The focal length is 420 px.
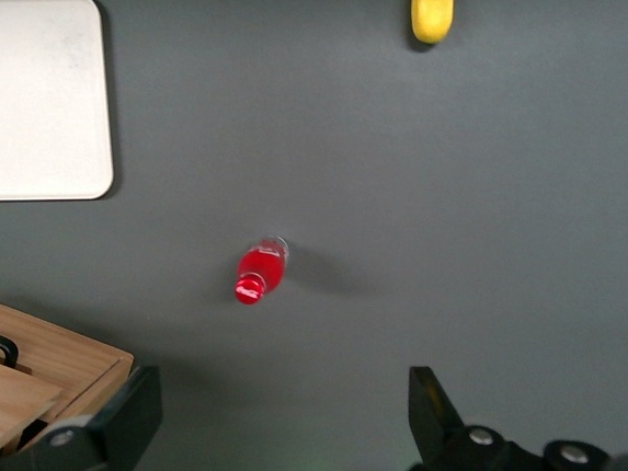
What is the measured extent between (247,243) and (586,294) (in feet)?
1.640

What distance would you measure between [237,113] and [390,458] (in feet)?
1.858

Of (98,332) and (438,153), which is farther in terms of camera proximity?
(98,332)

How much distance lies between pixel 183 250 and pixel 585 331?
60.3 centimetres

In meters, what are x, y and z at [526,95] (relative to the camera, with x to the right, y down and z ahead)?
(0.288, -0.190, 0.571)

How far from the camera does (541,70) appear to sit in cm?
56.6

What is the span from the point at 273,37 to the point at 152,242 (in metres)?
0.327

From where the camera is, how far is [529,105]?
57.4 centimetres

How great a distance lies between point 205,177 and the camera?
583 millimetres

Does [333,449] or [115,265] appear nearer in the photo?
[115,265]

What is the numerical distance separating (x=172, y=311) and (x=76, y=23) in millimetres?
413

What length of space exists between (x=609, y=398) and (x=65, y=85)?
2.994ft

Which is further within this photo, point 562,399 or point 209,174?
point 562,399

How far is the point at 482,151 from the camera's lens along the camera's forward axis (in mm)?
583

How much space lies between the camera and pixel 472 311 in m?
0.621

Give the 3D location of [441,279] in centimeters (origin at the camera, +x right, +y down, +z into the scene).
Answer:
(18.3, 6.4, 61.2)

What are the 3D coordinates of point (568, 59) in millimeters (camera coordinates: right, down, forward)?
(341, -236, 564)

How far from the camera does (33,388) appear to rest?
420 millimetres

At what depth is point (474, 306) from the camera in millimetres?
620

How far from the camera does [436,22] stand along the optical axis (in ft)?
1.669

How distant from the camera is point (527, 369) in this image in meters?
0.638
